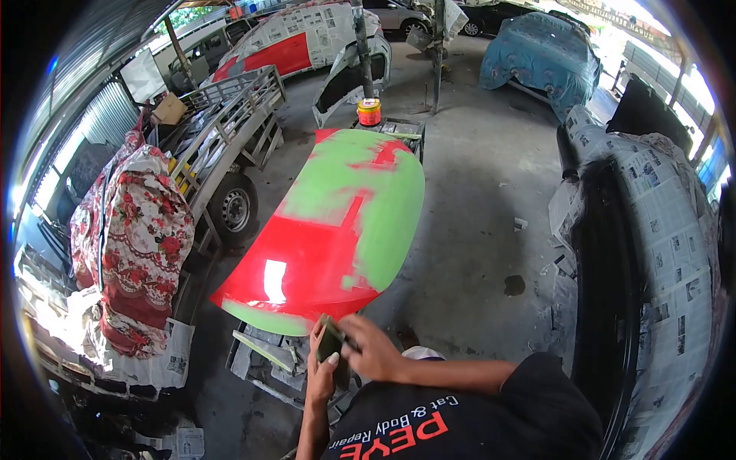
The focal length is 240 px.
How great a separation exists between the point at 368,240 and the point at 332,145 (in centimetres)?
71.6

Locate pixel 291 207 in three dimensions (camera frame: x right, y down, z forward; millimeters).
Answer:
(-396, -131, 1061)

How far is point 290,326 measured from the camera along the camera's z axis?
2.778 feet

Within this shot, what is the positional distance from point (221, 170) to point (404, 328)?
1666 millimetres

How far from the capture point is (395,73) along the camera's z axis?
2.799 m

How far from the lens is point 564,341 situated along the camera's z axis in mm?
1224

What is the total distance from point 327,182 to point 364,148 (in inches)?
12.32

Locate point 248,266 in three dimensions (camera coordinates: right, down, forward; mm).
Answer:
(-581, 142, 967)

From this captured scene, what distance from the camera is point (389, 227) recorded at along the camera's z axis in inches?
36.78

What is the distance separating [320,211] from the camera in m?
1.010

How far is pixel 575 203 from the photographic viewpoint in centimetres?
131.8

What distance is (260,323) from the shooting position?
2.901 feet

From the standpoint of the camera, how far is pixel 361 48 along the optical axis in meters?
1.958

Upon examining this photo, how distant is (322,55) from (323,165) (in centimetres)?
335.1

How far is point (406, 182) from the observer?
105.5 cm

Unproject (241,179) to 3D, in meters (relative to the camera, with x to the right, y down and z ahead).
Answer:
(-1.145, -0.481, 1.759)

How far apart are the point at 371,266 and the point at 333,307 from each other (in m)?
0.211

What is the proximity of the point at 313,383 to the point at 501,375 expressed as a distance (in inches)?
13.94
